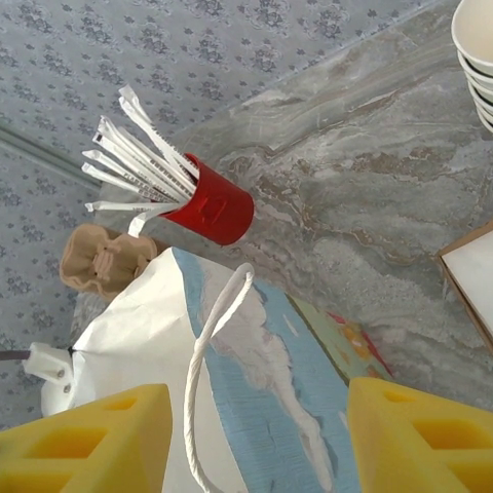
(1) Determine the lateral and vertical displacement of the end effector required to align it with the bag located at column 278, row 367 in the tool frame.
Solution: right: 1.3 cm and down: 8.7 cm
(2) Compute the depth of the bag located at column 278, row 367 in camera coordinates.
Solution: 22.8 cm
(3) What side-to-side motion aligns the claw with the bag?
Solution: right: 1.3 cm
